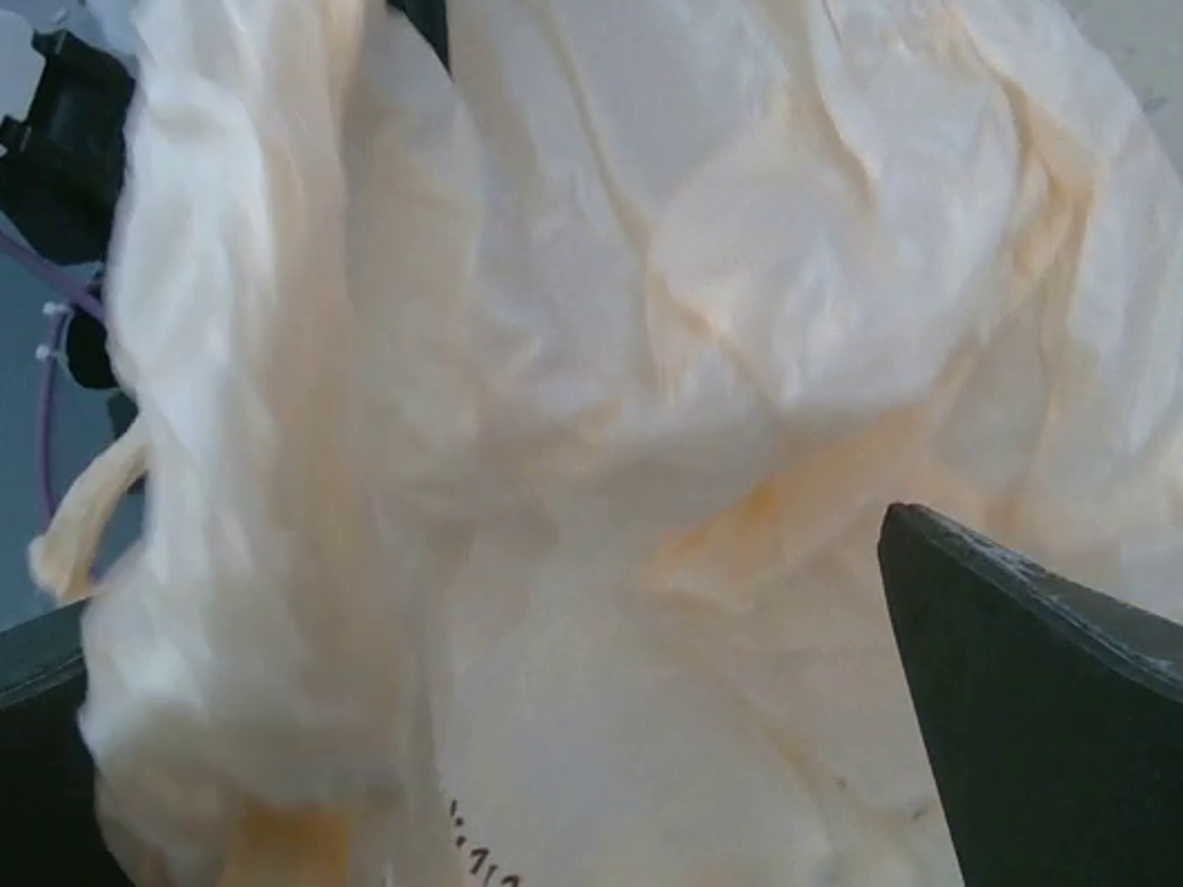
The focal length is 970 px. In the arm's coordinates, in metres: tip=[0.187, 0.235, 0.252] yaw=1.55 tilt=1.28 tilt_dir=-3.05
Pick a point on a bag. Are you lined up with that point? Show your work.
Bag: pixel (691, 284)
Where the gripper would land if lowered vertically: (596, 536)
Gap right in the picture ≈ 0.019 m
Gap up in the picture ≈ 0.034 m
Picture right, in the arm's axes = (cos(yaw), sin(yaw)) = (cos(1.55), sin(1.55)) = (0.021, 1.000)
Picture up, in the arm's axes = (-sin(yaw), cos(yaw)) = (-1.000, 0.021)
Move = gap right × picture right + gap up × picture up = 0.019 × (0.021, 1.000) + 0.034 × (-1.000, 0.021) = (-0.034, 0.020) m
New position = tip + move = (0.187, 0.235) + (-0.034, 0.020) = (0.153, 0.255) m
Distance to move = √((-0.034)² + 0.020²) = 0.039 m
Lined up (within 0.02 m)? 0.039 ≥ 0.02, so no
